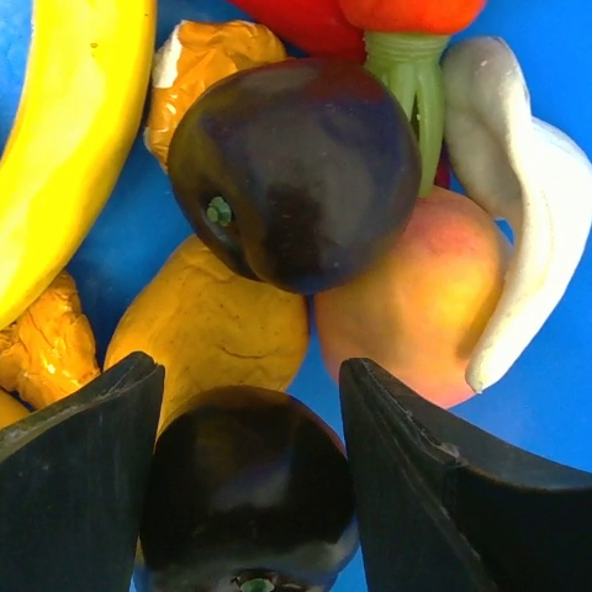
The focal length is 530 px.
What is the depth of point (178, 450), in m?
0.121
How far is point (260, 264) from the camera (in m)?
0.131
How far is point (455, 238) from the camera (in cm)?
15.6
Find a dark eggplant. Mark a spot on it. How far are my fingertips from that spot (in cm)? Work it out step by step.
Where the fingertips would meet: at (249, 359), depth ≈ 14.9 cm
Dark eggplant: at (296, 169), depth ≈ 11.7 cm
Forward = object depth - fingertip depth = 11.7 - 14.9 = -3.2 cm
Right of the fingertips ≈ 1.1 cm
Down from the fingertips ≈ -4.6 cm
Distance = √(forward² + right² + down²) = √((-3.2)² + 1.1² + (-4.6)²) = 5.7 cm
